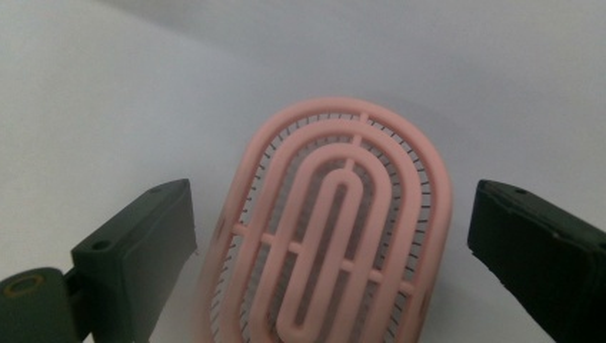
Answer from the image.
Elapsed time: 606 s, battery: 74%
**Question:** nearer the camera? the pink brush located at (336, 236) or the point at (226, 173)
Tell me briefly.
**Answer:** I'd say the pink brush located at (336, 236).

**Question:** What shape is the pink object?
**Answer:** A long rounded oval

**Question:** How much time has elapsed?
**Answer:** 606 s

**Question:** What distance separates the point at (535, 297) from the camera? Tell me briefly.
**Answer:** Maybe 2.8 inches.

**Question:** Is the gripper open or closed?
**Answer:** Open

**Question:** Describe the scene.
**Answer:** A pink, rounded object with nested oval ridges and gaps between them lies on a plain pale grey surface. Dark gripper fingers show at the left and right edges of the view, one on each side of it.

